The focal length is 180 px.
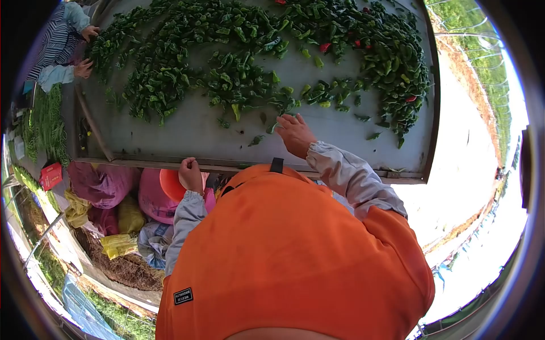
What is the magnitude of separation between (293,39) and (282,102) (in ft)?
0.78

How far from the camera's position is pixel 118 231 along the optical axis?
102.7cm

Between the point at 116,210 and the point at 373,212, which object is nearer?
the point at 373,212

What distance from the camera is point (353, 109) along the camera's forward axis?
1.826 feet

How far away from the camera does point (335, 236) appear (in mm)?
182

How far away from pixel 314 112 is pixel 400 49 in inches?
17.80

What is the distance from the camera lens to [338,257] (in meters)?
0.16

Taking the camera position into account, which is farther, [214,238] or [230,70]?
[230,70]

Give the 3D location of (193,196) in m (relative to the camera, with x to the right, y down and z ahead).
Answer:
(-0.210, 0.080, 0.463)

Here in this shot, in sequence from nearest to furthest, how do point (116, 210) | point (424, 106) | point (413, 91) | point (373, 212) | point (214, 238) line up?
1. point (214, 238)
2. point (373, 212)
3. point (413, 91)
4. point (424, 106)
5. point (116, 210)

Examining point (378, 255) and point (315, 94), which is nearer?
point (378, 255)

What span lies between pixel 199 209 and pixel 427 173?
109.7cm

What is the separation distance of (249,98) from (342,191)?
0.39 meters

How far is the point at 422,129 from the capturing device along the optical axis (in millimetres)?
599

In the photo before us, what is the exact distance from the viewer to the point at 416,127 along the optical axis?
0.59m

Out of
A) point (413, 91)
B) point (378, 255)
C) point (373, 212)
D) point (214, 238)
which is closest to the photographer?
point (378, 255)

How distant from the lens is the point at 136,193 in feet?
4.16

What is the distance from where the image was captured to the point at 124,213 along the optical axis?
117.3cm

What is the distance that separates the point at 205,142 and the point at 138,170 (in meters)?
1.14

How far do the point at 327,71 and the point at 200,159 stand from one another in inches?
21.85

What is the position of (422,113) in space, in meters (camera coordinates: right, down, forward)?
(0.759, -0.270, 0.567)

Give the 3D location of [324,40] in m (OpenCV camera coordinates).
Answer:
(0.203, -0.455, 0.472)

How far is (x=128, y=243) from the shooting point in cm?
108.1
